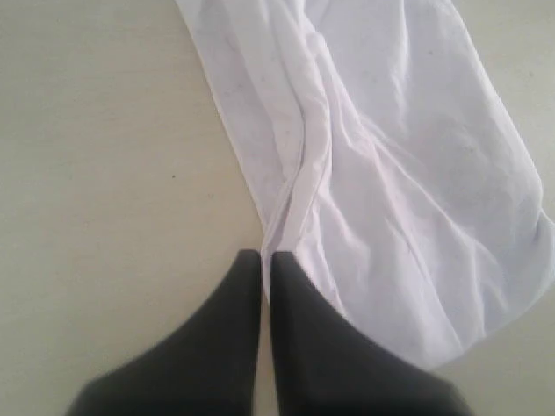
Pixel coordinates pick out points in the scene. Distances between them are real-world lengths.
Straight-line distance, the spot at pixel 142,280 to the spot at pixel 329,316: 20.3 centimetres.
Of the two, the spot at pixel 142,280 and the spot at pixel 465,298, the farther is the spot at pixel 465,298.
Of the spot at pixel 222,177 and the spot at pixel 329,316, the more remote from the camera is the spot at pixel 222,177.
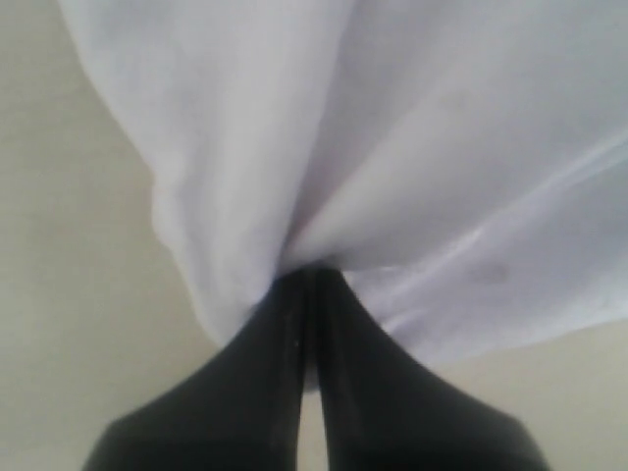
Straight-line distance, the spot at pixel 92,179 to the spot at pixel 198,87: 3.1 centimetres.
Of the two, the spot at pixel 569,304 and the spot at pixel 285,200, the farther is the spot at pixel 569,304.
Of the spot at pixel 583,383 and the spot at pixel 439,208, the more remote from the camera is the spot at pixel 583,383.
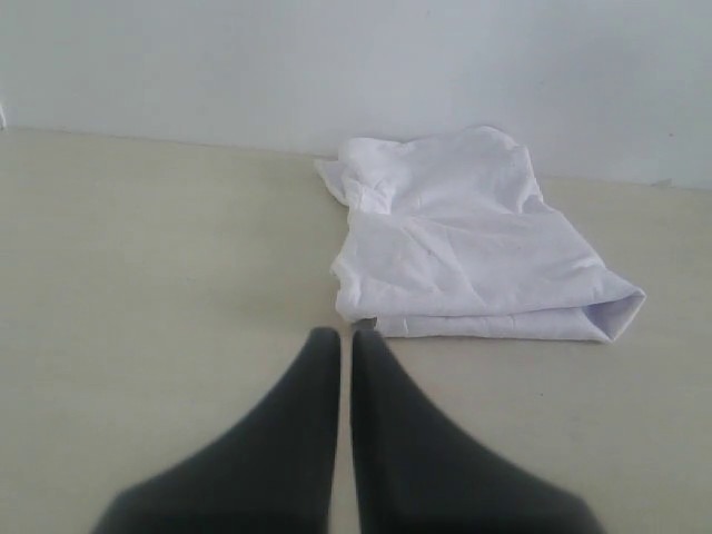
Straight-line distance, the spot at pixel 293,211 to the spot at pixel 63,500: 33.7 centimetres.
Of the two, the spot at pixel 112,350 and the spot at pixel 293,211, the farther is the spot at pixel 293,211.
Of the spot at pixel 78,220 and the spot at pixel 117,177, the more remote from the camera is the spot at pixel 117,177.
